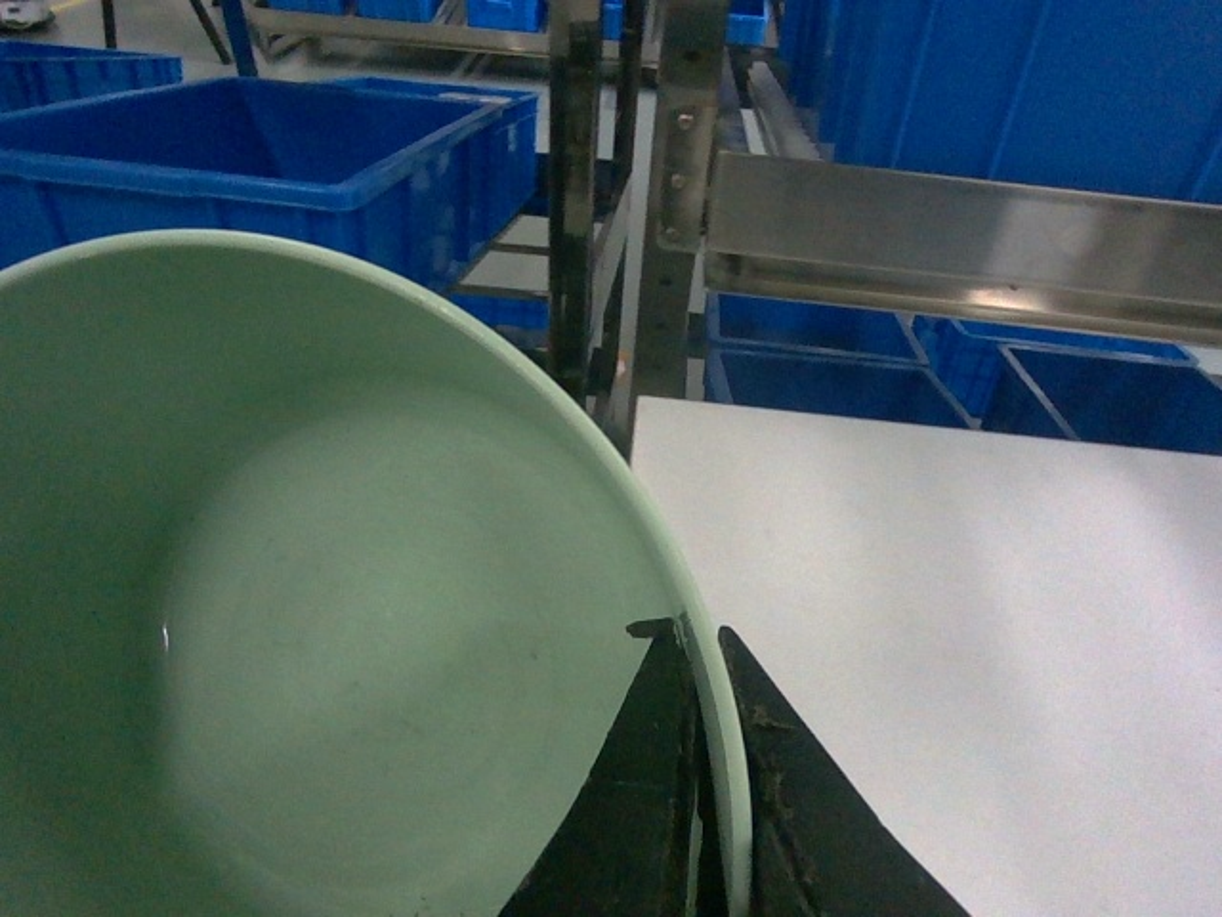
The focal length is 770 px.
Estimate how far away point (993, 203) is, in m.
0.513
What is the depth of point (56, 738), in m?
0.118
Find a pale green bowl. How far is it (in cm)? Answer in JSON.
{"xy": [329, 564], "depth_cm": 12.1}
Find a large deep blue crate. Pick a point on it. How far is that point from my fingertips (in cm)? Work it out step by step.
Where the fingertips would meet: at (693, 648), depth ~ 10.1 cm
Large deep blue crate: at (875, 390), depth ~ 117.4 cm
Ahead = object depth - fingertip depth = 117.4 - 10.1 = 107.3 cm
Right of the fingertips ~ 37.5 cm
Down from the fingertips ~ -15.3 cm
Distance = sqrt(ahead**2 + right**2 + down**2) = sqrt(107.3**2 + 37.5**2 + (-15.3)**2) = 114.7 cm
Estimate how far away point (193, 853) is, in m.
0.121
